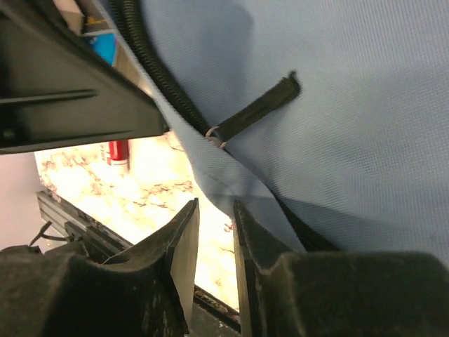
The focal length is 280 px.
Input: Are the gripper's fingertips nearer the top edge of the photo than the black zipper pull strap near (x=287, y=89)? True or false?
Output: False.
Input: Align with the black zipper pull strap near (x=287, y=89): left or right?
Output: right
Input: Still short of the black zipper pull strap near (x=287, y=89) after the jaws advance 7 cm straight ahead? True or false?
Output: False.
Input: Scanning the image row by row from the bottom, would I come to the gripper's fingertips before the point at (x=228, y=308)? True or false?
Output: False.
